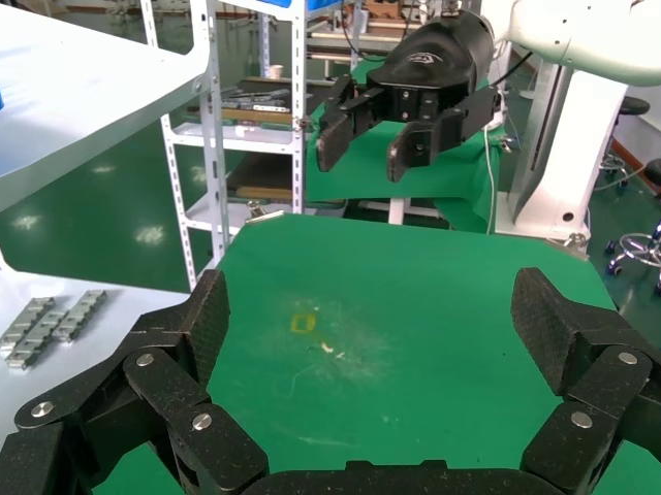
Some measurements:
how far away is point (260,132) from the camera in this shot
Tell me briefly.
Point (260,132) appears at a camera distance of 152.7 centimeters.
Which is closer to the camera if you compare point (607,197) and point (34,446)? Tell me briefly.
Measured from the camera, the closer of point (607,197) and point (34,446) is point (34,446).
distance from point (260,132) to point (470,460)? Tell me briefly.
The direct distance between point (260,132) and point (470,460) works out to 129.5 centimeters.
how far apart point (607,197) and point (130,364)
Tell me briefly.
The vector from point (607,197) to point (130,364) has a length of 329.7 centimeters.
Tell me by how much point (470,460) is farther from the camera than point (130,364). Tell me briefly.
How much farther point (470,460) is than point (130,364) from the camera: 33.9 centimeters.
Is point (626,144) at less than 420 centimeters from the camera? (Y/N)
Y
Can you measure point (151,365) to point (626,144)? Tell me briefly.
From point (151,365) to point (626,144) it is 385.7 centimeters.
